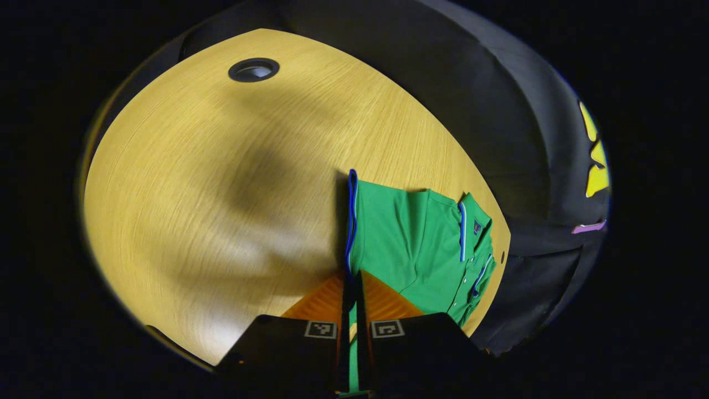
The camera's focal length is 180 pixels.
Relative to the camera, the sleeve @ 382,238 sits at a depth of 15.7cm.
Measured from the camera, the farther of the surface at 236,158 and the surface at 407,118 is the surface at 407,118.
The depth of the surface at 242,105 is 10.2cm.
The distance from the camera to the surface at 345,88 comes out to 15.4cm.
